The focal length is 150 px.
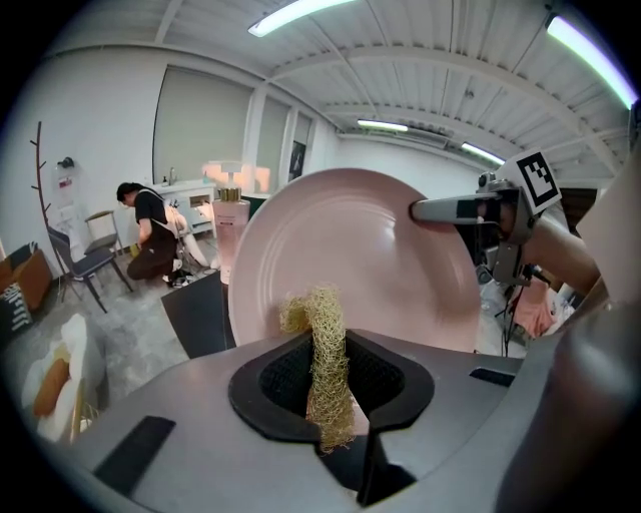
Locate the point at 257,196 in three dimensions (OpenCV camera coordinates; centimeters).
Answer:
(-117.1, -101.2, 236.6)

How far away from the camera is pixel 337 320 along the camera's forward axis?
81 millimetres

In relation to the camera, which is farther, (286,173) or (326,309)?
(286,173)

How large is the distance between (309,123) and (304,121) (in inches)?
8.63

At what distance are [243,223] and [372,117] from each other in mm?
4423

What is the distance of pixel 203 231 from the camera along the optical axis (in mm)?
2032

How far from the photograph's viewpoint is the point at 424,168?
11.617 ft

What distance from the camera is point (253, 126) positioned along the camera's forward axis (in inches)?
84.50

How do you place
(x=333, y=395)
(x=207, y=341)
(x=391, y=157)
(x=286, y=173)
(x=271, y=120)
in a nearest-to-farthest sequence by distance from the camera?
(x=333, y=395), (x=207, y=341), (x=271, y=120), (x=286, y=173), (x=391, y=157)

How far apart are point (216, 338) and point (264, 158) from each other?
3.578m

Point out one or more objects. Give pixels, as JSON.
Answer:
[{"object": "person", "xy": [150, 234]}, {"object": "yellowish mesh scrubber", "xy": [327, 361]}]

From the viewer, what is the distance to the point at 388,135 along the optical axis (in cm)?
346.9

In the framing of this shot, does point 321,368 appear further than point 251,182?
No

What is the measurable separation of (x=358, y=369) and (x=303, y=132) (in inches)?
184.96

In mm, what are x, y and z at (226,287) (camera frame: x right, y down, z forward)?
(-226, 70, 305)

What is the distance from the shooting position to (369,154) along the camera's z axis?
162.08 inches

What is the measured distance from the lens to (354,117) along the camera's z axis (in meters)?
3.181

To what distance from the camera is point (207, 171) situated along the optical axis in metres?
1.947
